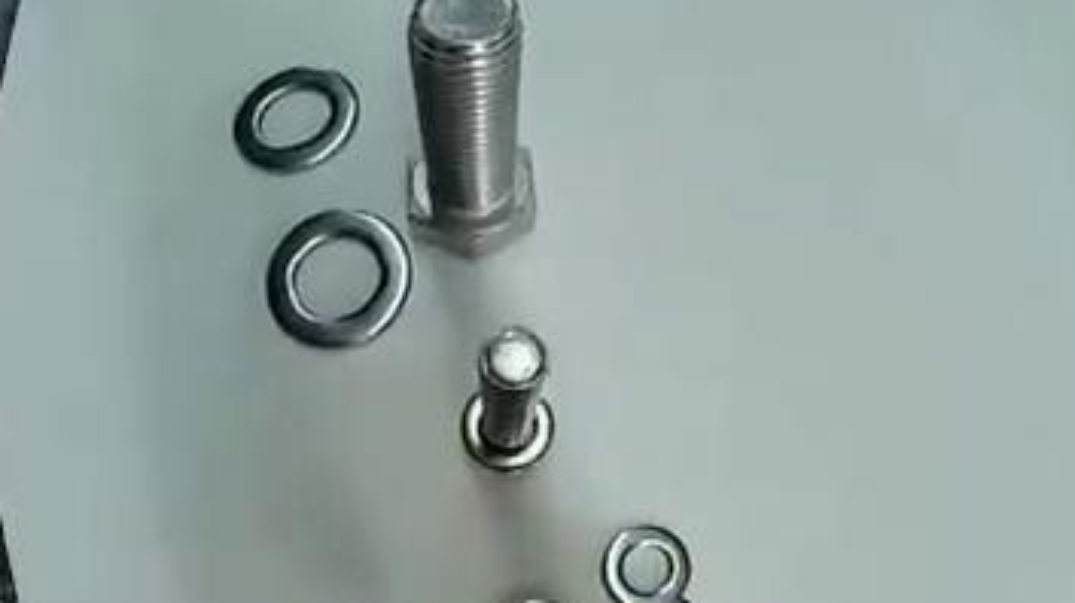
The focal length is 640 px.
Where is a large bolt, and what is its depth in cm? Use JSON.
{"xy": [461, 35], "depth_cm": 9.4}
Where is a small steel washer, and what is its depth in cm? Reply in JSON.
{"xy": [327, 226], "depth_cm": 16.0}
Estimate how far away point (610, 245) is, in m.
0.159
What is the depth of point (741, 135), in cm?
17.0
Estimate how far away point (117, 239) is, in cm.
16.2
